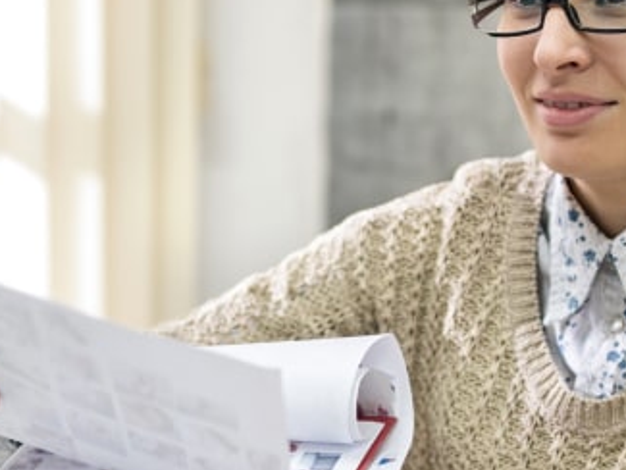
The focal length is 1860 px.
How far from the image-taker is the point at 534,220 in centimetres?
168

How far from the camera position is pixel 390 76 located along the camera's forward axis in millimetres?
3539

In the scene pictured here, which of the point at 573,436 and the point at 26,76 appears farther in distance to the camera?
the point at 26,76

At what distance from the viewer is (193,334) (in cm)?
174

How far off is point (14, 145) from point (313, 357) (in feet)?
6.67

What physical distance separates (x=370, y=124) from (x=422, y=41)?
21cm

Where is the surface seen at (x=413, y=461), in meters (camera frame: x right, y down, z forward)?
(0.09, 0.21, 1.71)

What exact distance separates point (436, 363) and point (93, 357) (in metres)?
0.64

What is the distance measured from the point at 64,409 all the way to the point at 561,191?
0.60 meters

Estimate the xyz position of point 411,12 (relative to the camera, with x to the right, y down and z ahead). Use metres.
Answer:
(0.18, -0.41, 3.49)

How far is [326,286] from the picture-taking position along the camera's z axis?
1.75 metres

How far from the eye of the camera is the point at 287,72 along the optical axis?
3.66 metres

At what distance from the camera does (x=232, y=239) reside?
3669 millimetres

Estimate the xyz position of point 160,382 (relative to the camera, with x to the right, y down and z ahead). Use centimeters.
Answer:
(-9, 9, 110)

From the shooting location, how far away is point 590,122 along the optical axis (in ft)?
5.08

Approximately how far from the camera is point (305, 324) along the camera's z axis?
5.73 feet

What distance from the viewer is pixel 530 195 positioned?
5.57 feet

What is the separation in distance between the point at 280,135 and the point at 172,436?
8.36 feet

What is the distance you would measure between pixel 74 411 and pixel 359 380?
21 cm

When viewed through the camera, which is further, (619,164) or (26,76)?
(26,76)
